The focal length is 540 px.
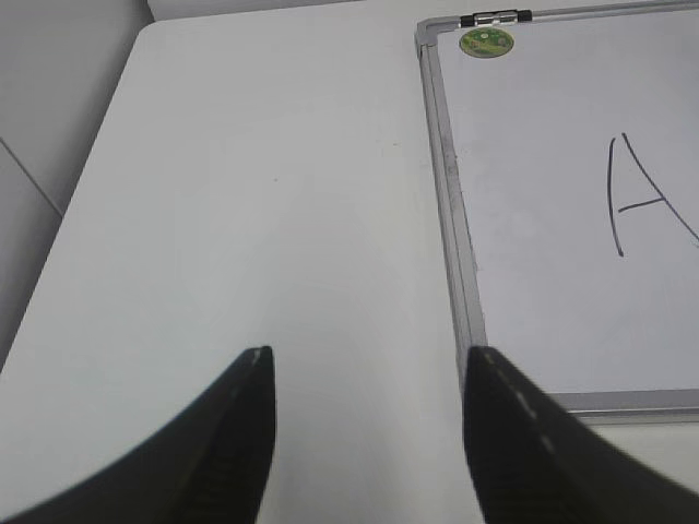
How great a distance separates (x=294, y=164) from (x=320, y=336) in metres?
0.185

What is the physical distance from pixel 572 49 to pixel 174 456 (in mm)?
594

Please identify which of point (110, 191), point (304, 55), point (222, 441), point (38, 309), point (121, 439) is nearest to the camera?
point (222, 441)

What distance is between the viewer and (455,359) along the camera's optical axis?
366mm

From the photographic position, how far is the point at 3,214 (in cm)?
47.0

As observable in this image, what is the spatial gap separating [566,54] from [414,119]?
179mm

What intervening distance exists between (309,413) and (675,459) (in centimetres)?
22.0

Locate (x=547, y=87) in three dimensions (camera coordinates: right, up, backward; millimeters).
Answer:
(193, 152, -526)

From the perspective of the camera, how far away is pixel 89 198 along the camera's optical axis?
0.499m

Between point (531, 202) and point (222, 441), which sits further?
point (531, 202)

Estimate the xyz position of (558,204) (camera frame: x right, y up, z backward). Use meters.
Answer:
(0.169, 0.032, -0.436)

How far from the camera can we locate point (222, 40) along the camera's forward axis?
64.5 cm

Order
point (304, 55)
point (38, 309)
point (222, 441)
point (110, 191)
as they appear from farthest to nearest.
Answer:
point (304, 55) > point (110, 191) > point (38, 309) > point (222, 441)

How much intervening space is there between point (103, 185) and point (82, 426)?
0.236 m

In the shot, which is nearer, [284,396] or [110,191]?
[284,396]

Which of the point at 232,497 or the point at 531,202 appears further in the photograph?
the point at 531,202

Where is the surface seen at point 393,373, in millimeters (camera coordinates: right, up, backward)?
(30, -88, -364)

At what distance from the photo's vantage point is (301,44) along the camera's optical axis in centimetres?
62.5

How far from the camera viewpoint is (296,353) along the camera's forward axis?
1.250 ft

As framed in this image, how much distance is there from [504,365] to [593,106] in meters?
0.467

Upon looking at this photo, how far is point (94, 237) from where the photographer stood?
46.8 cm

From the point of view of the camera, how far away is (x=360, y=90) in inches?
22.06

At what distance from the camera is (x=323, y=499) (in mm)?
320
